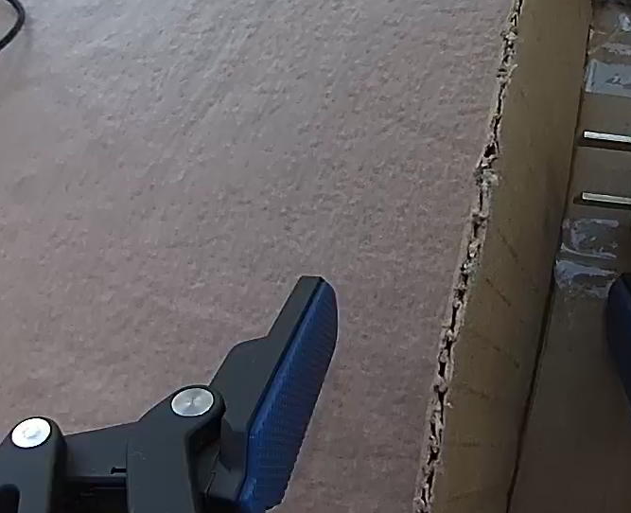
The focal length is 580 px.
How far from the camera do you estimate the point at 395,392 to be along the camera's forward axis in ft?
0.448

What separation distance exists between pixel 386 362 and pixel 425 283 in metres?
0.022

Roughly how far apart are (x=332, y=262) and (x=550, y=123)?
6.8 centimetres

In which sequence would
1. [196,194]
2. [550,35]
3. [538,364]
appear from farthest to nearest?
[196,194], [538,364], [550,35]

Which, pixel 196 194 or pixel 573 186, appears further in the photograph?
pixel 196 194

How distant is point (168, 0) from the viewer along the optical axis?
21.0cm

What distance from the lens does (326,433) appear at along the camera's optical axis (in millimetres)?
139

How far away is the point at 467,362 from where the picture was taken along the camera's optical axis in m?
0.078

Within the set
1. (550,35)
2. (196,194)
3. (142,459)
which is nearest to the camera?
(142,459)

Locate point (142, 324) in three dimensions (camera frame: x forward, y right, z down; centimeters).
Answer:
(16.6, -5.1, 2.1)

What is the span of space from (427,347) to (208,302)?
6.1 cm

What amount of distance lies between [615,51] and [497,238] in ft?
0.309

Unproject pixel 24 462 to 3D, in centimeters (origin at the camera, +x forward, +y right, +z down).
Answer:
(7.8, -4.6, 3.3)

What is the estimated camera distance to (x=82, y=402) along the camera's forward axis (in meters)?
0.166

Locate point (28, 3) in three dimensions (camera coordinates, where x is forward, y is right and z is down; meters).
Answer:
(0.248, -0.151, -0.112)

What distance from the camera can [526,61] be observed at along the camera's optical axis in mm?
87

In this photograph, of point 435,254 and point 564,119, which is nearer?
point 564,119

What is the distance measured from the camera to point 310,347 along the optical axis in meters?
0.113

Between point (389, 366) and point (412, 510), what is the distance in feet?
0.117

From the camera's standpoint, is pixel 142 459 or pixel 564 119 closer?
pixel 142 459

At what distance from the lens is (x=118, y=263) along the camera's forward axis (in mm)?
176

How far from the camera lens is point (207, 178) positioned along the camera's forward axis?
174 millimetres
